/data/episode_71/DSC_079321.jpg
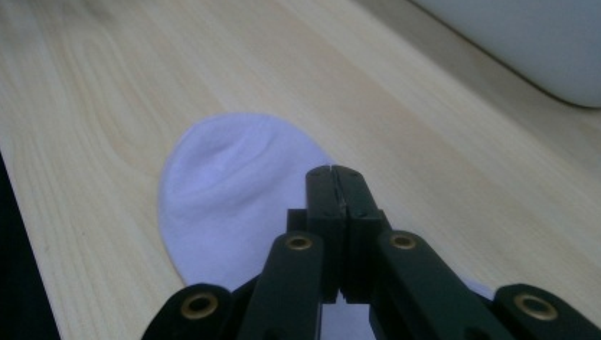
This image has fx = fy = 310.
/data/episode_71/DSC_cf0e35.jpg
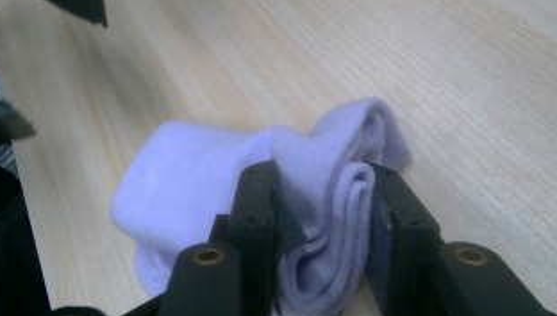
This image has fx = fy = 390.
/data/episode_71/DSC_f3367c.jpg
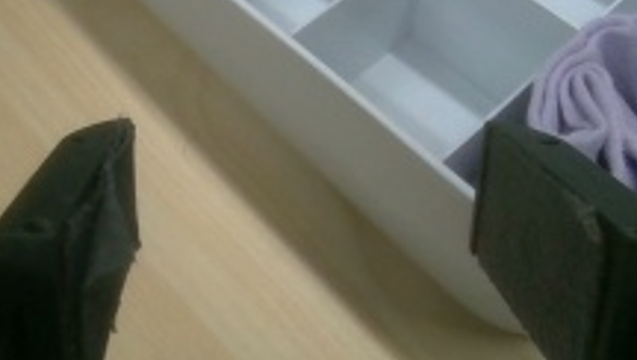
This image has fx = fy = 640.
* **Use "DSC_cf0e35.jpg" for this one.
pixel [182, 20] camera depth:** 180 mm.
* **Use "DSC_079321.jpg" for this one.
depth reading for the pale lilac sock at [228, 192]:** 153 mm.
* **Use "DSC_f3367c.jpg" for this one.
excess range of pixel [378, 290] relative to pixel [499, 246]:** 124 mm.
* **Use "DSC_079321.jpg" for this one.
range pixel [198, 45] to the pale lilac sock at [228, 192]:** 112 mm.
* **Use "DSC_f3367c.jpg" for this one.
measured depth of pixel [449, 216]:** 170 mm.
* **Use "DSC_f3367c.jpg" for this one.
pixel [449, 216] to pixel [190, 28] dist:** 124 mm.
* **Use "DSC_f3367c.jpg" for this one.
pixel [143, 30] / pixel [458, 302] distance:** 168 mm.
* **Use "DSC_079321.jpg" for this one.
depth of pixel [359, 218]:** 70 mm.
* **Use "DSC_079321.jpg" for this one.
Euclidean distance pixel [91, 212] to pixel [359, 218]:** 140 mm.
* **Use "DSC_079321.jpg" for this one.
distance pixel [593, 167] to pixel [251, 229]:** 170 mm.
